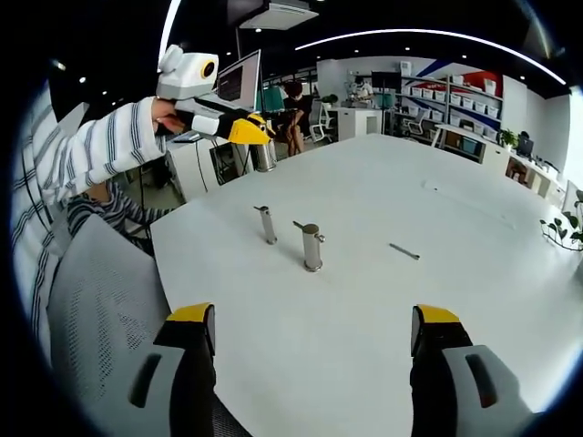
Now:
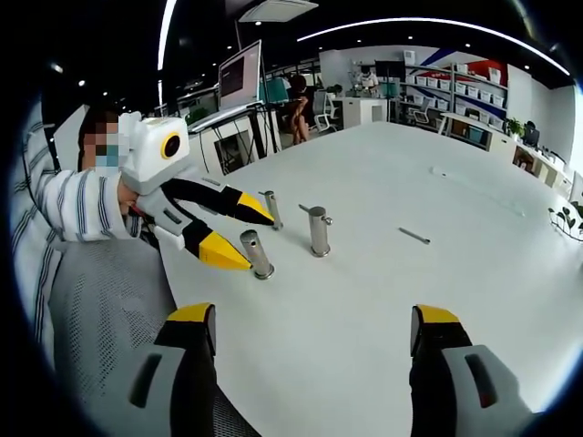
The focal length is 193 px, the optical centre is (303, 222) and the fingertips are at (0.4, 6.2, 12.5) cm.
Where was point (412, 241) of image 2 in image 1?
[402, 257]
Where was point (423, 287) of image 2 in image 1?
[412, 300]
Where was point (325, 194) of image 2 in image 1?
[319, 209]
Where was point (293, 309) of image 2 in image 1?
[287, 320]
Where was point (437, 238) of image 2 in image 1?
[427, 252]
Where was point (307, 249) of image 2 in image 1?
[300, 264]
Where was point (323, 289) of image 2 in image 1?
[316, 303]
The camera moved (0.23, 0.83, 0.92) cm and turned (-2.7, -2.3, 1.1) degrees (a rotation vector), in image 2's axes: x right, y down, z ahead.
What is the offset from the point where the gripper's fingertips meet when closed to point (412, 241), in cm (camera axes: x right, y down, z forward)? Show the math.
In image 1: (402, 257)
Lens distortion: too large to triangulate
Estimated depth ≈ 24.2 cm
Right of the camera ≈ 15.4 cm
Down from the camera ≈ 2.7 cm
Offset = (right, down, depth) - fingertips = (15.4, 2.7, 24.2) - (0.4, 6.2, 12.5) = (15.0, -3.5, 11.7) cm
Would closing now pinch that exact spot? no
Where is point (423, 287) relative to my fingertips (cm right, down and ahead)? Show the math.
In image 1: (412, 300)
Lens distortion: too large to triangulate
Estimated depth ≈ 18.5 cm
Right of the camera ≈ 13.9 cm
Down from the camera ≈ 7.5 cm
Offset = (right, down, depth) - fingertips = (13.9, 7.5, 18.5) - (0.4, 6.2, 12.5) = (13.5, 1.3, 6.0) cm
Would closing now pinch that exact spot? no
